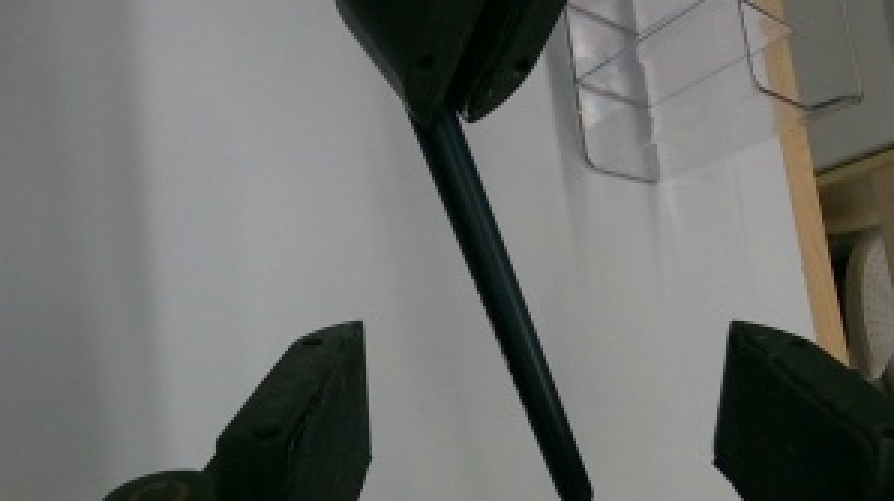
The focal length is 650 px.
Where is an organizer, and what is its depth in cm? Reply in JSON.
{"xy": [688, 58], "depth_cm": 25.9}
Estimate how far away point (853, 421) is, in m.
0.069
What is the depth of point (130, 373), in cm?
17.1
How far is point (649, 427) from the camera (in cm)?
30.2
